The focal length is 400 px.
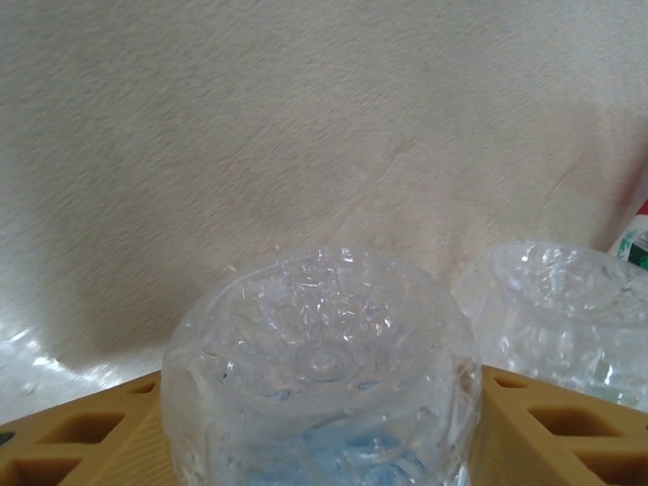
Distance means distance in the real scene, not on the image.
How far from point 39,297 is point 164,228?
29 mm

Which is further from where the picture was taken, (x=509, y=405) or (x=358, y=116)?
(x=358, y=116)

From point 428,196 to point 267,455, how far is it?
3.29 inches

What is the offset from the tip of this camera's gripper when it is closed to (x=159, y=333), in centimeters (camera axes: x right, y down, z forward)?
(-4.1, -1.1, 0.5)

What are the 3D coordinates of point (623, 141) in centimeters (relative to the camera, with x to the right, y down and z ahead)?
(11.7, -3.8, 15.0)

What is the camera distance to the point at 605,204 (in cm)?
16.2

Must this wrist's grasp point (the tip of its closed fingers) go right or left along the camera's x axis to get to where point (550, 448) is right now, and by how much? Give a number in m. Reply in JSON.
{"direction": "right", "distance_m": 0.034}

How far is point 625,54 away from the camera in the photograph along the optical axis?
13.2 centimetres

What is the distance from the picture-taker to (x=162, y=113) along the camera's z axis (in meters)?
0.079

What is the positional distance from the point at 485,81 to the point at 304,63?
0.183ft

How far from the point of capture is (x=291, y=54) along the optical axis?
0.280 feet

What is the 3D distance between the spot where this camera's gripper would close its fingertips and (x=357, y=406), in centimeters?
2.8

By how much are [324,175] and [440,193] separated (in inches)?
1.61

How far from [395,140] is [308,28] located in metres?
0.036

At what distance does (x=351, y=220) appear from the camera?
4.32 inches

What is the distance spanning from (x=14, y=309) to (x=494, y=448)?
0.102 meters

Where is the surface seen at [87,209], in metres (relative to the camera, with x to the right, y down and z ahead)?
(-0.048, -0.006, 0.080)

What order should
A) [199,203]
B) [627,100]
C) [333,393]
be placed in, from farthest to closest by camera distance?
1. [627,100]
2. [199,203]
3. [333,393]

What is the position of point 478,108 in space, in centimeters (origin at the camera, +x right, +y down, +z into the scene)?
(4.6, -3.8, 11.4)

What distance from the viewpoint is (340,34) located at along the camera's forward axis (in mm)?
88

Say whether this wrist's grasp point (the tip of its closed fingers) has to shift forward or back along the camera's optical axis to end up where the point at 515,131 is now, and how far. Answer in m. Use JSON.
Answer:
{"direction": "forward", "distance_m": 0.030}

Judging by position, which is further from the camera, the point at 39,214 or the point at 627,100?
the point at 627,100

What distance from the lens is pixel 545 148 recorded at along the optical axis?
13.3cm

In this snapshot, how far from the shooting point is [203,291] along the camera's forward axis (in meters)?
0.099

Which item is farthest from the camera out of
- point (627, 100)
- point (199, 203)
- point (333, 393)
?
point (627, 100)

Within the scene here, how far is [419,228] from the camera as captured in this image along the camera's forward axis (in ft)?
0.401
